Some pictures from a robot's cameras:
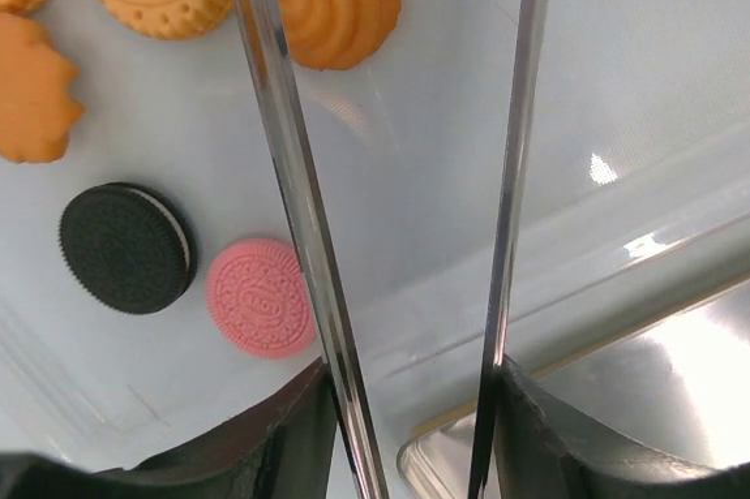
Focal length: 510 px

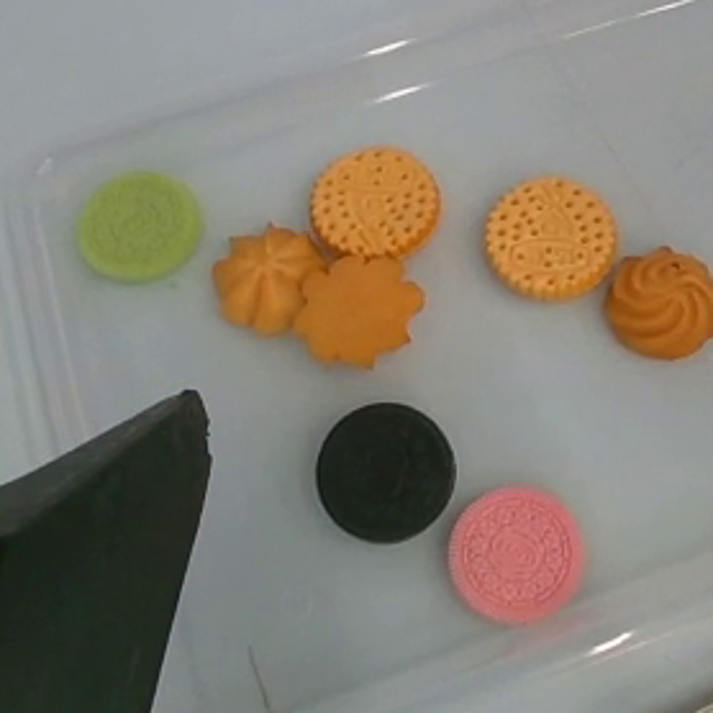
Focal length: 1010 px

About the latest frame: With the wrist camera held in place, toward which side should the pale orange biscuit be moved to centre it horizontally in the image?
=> Left.
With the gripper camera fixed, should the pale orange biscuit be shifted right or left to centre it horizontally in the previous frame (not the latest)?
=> Right.
